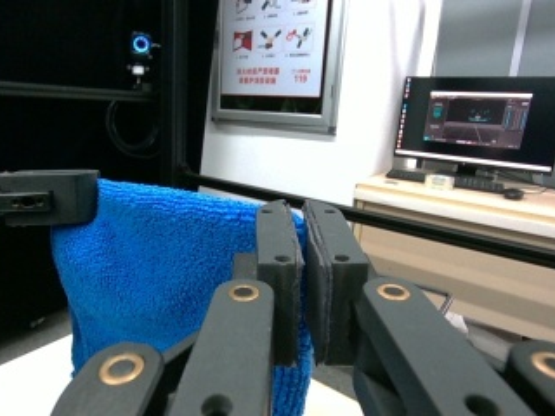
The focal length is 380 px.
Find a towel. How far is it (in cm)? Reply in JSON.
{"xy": [146, 260], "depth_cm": 16.5}
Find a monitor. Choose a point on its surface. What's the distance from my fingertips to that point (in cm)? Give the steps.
Where the fingertips would meet: at (291, 229), depth ≈ 11.2 cm
Monitor: at (479, 122), depth ≈ 153.2 cm
Ahead = object depth − fingertip depth = 153.2 − 11.2 = 142.0 cm
Right of the fingertips ≈ 88.4 cm
Down from the fingertips ≈ -35.6 cm
Total distance = √(ahead² + right² + down²) = √(142.0² + 88.4² + (-35.6)²) = 171.0 cm
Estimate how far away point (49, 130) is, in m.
1.31
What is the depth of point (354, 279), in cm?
7.8
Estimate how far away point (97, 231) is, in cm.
17.8
